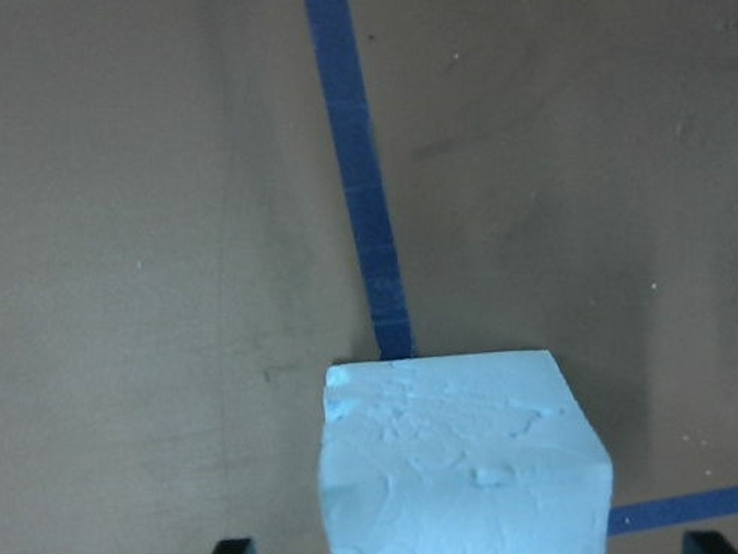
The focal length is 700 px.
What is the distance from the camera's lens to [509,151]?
0.568ft

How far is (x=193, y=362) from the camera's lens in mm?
192

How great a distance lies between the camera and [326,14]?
16.5 centimetres

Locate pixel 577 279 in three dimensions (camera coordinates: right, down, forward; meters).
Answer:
(0.055, 0.001, 0.183)

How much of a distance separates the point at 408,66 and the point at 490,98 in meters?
0.02

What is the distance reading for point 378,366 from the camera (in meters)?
0.19

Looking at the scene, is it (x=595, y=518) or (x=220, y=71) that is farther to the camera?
(x=220, y=71)

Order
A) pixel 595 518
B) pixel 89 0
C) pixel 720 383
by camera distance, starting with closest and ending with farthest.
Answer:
pixel 595 518, pixel 89 0, pixel 720 383

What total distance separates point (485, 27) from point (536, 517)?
0.11 m

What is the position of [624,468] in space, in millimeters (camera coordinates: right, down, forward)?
(75, 56, 200)

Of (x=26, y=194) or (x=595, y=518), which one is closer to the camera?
(x=595, y=518)

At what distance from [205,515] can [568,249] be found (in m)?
0.13

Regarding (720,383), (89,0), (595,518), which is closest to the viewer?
(595,518)

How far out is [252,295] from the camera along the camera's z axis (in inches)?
7.32

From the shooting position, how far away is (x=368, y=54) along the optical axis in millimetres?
167

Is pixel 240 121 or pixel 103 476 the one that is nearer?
pixel 240 121

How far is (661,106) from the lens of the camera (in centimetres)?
16.9

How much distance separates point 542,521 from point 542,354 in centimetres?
5.7

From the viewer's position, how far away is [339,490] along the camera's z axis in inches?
5.37

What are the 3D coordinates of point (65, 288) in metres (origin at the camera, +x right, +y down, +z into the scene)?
(-0.078, 0.003, 0.186)

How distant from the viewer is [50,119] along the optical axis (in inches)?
6.83

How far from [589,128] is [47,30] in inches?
5.11

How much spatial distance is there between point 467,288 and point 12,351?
0.12 meters
